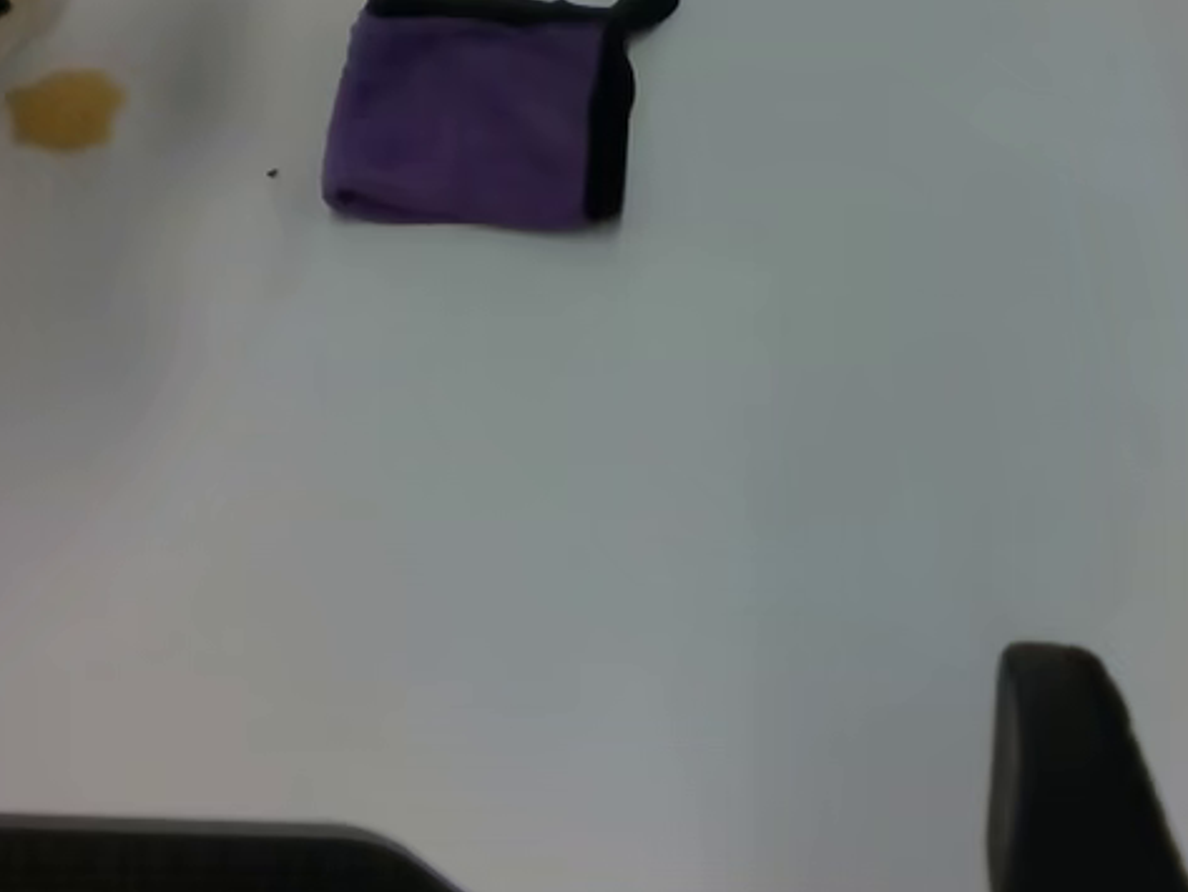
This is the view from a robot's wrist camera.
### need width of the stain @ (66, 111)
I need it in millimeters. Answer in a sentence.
Side to side, the width of the stain @ (66, 111) is about 40 millimetres.

